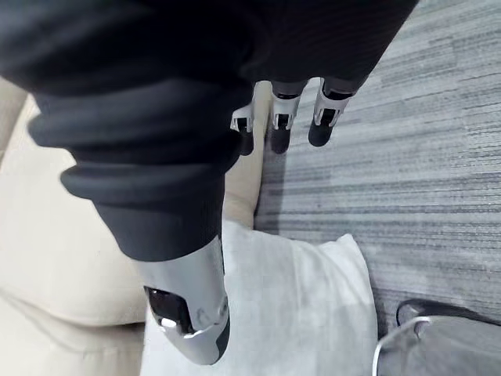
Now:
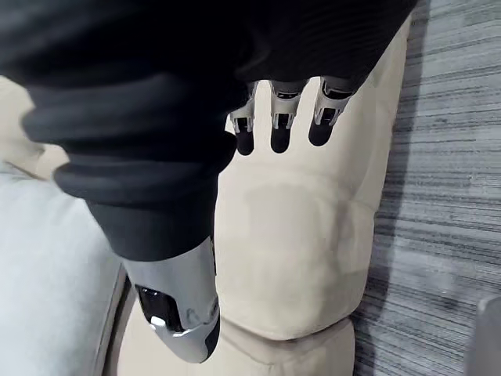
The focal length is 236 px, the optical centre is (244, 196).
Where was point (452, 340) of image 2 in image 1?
hidden
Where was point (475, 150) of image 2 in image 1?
[332, 146]
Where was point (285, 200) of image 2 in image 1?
hidden
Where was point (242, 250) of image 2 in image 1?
[60, 241]
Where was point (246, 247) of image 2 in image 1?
[65, 238]
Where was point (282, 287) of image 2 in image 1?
[98, 274]
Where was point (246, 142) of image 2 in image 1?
on the gripper
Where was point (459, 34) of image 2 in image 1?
hidden
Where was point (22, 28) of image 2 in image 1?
on the gripper
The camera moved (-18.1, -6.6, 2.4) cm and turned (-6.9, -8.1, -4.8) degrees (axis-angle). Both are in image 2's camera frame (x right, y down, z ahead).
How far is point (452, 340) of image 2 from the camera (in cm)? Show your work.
Same point in image 1: hidden, so can't triangulate
Estimated depth ≈ 43.0 cm
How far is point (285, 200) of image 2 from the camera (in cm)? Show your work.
Same point in image 1: hidden, so can't triangulate
Estimated depth ≈ 30.1 cm
